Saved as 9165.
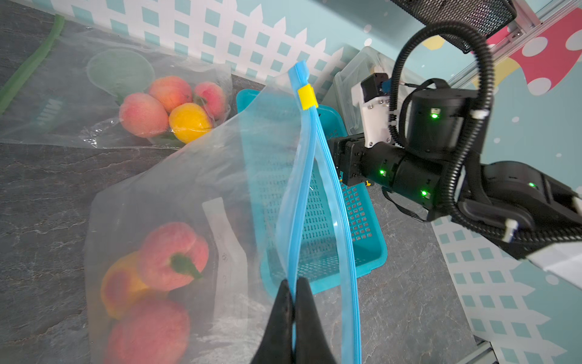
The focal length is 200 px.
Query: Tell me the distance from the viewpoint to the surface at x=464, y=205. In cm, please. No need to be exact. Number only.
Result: 20
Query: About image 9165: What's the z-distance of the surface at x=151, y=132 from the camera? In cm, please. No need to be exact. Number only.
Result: 35
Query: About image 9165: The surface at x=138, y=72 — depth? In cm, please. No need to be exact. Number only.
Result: 42
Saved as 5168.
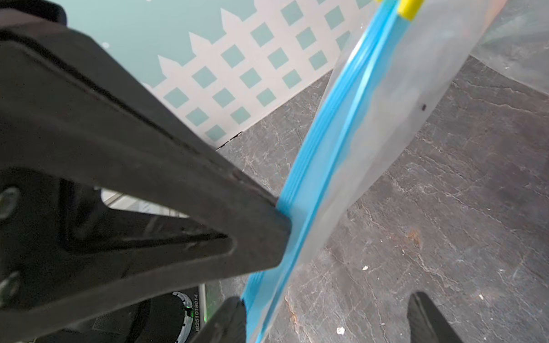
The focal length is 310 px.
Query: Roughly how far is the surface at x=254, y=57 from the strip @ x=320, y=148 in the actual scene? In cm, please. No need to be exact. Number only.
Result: 49
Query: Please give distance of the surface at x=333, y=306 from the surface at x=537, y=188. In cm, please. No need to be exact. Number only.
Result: 22
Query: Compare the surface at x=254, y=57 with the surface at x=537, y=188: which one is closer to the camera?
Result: surface at x=537, y=188
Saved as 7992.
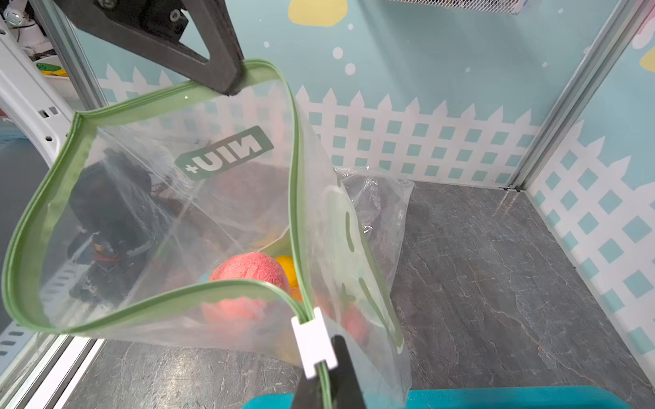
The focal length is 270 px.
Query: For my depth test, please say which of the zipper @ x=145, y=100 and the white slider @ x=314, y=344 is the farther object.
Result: zipper
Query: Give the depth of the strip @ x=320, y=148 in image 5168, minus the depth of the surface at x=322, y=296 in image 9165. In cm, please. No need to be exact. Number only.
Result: -33
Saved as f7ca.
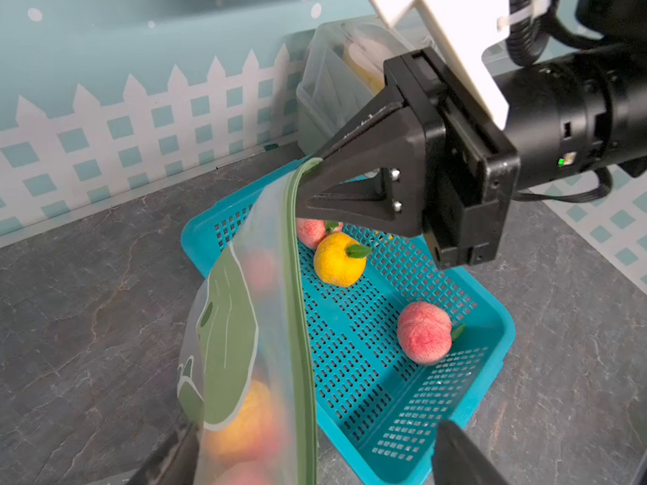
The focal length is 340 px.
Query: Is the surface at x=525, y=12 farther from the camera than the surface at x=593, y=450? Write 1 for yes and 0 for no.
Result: 0
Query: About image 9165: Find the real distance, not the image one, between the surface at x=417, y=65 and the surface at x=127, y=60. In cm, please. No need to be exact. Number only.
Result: 78
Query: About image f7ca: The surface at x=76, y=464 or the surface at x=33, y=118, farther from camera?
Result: surface at x=33, y=118
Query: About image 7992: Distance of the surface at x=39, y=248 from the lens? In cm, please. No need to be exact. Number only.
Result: 13
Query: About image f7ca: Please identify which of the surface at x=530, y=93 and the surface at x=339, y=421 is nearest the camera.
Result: surface at x=530, y=93
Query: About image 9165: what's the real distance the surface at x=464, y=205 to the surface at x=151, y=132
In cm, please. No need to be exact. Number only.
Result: 45
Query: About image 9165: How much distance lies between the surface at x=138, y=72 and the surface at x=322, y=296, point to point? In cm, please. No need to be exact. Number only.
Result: 57
